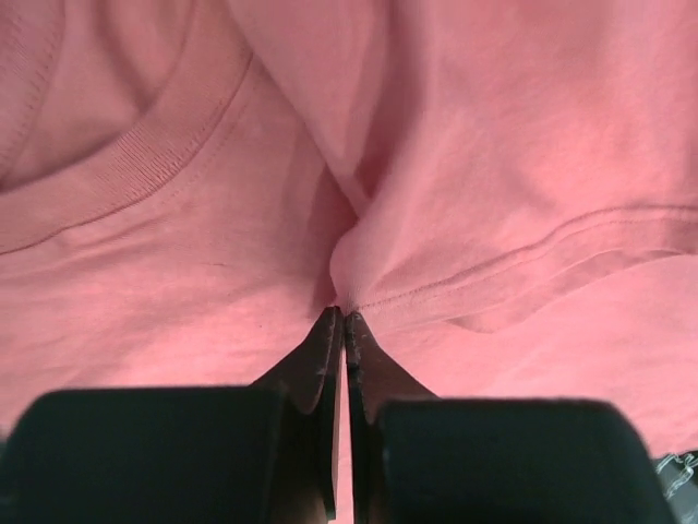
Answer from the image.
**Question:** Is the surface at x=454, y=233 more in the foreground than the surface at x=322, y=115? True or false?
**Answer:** false

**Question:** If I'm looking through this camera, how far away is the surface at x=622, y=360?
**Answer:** 258mm

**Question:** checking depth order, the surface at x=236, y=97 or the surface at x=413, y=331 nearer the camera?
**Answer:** the surface at x=236, y=97

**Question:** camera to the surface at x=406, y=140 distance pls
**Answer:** 135mm

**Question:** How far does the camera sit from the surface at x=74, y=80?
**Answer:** 109mm

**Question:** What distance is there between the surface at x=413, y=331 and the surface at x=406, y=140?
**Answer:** 91mm

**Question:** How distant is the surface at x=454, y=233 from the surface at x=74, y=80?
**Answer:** 129mm

